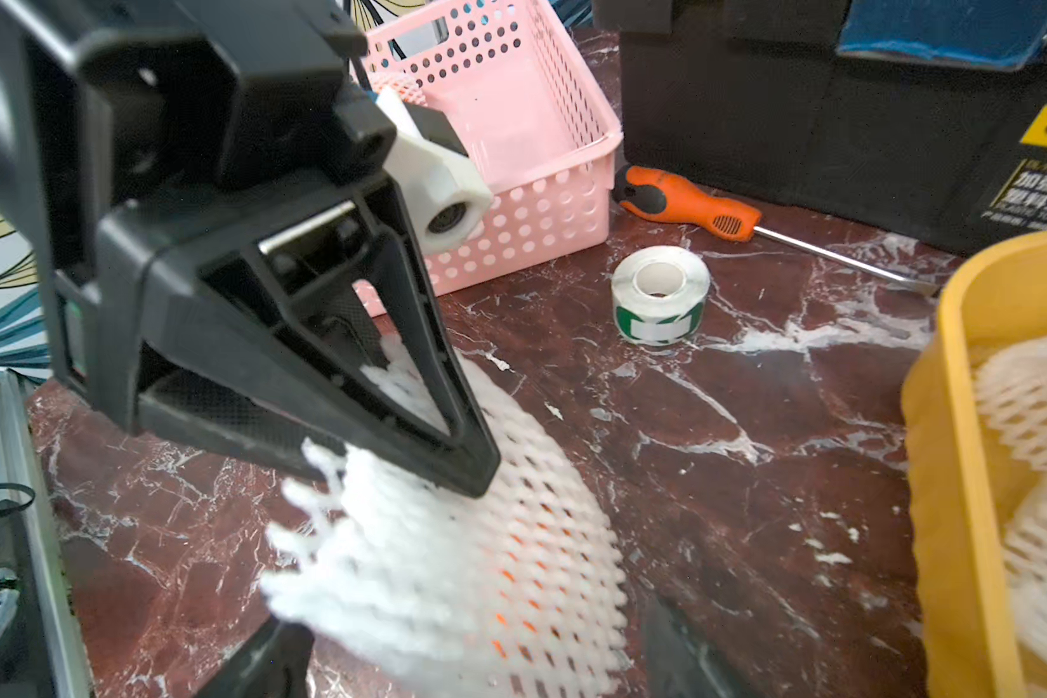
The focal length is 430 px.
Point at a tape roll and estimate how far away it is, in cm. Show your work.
Position in the image: (658, 281)
Opposite edges: (661, 246), (661, 345)
Apparent span = 345 - 246 = 99 px
Actual span ≈ 5.8 cm
Depth = focal length × actual span / apparent span = 430 × 5.8 / 99 = 25.2 cm
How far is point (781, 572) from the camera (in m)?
0.191
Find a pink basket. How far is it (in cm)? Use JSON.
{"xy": [506, 77], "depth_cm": 48.6}
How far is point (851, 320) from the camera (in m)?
0.239
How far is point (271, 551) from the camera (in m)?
0.272
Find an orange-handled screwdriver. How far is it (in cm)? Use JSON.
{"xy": [655, 194], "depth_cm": 29.7}
